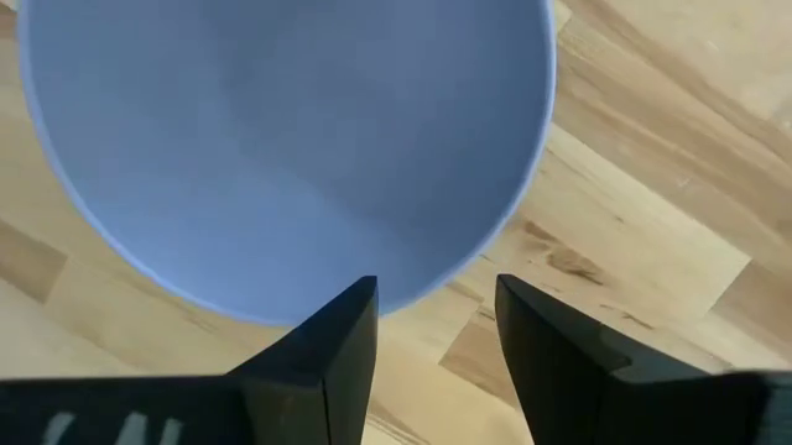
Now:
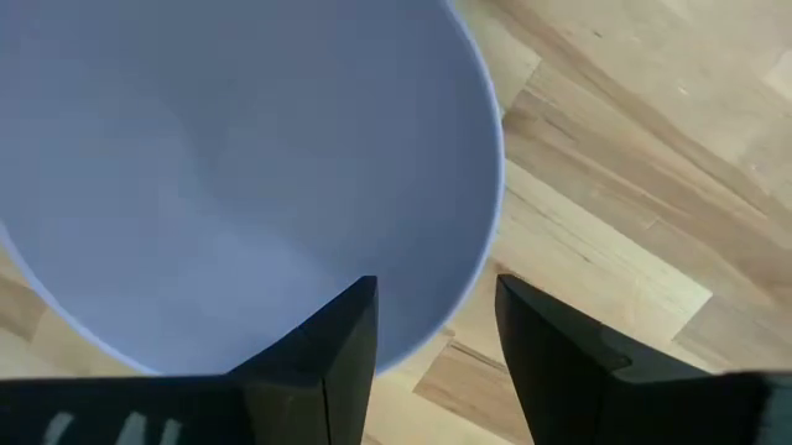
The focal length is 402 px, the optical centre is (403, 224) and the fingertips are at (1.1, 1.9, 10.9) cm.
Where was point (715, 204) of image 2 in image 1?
[751, 162]
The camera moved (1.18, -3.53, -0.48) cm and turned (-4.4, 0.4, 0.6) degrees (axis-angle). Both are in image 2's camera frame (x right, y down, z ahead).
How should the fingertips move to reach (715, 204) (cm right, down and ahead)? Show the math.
Same point in image 1: (751, 162)
Lens distortion: small
Corrected for the turn = (751, 162) rotated by (4.4, -0.4, -0.6) degrees = (751, 127)
Shift in y = 127 − 204 = -77 px
Pixels from centre = 127 − 224 = -97 px
Depth = (focal length × move down − pixels from centre × move ahead) ÷ shift = (402 × (-3.53) − (-97) × (-0.48)) ÷ (-77) = (-1419.06 − 46.56) ÷ (-77) = -1465.62 ÷ (-77) = 19.0 cm
Right of the camera ≈ 15.0 cm
Down from the camera ≈ -1.0 cm
Offset = (right, down, depth) − fingertips = (15.0, -1.0, 19.0) − (1.1, 1.9, 10.9) = (13.9, -2.9, 8.1) cm
Would closing now pinch that exact spot? no
